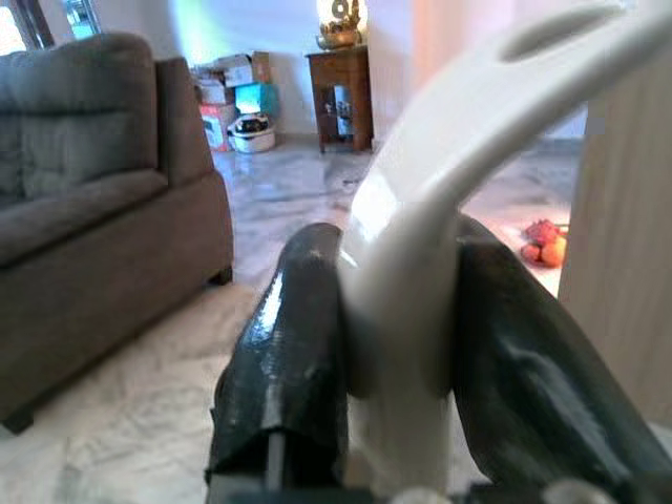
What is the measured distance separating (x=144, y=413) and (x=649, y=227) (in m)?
1.262

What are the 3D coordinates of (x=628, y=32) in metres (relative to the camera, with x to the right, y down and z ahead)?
(0.057, -0.041, 0.083)

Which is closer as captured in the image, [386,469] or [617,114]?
[386,469]

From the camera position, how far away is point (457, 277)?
6.6 centimetres

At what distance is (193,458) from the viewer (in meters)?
1.002

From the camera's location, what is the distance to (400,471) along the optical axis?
86 millimetres

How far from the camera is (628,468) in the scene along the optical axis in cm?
7.2

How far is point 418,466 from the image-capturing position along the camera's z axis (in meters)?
0.087

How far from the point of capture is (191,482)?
0.940 m

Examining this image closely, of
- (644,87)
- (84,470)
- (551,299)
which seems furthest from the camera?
(84,470)

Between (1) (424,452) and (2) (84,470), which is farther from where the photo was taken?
(2) (84,470)

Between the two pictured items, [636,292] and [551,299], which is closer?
[551,299]

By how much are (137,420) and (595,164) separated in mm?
1236

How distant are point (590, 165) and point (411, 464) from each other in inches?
33.46

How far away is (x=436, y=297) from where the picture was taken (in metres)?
0.065

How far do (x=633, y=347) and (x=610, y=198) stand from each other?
33.3cm

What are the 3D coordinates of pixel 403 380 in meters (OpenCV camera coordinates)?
(0.011, 0.023, 0.073)

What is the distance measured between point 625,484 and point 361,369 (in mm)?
47

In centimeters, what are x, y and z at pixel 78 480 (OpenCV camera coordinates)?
(-60.6, 55.1, 99.0)

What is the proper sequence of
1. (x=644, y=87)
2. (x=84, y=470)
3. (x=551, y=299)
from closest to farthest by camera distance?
1. (x=551, y=299)
2. (x=644, y=87)
3. (x=84, y=470)

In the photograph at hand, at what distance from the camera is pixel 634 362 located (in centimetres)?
89.8

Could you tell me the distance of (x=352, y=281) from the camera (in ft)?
0.223

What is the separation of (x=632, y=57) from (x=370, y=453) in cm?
9.5
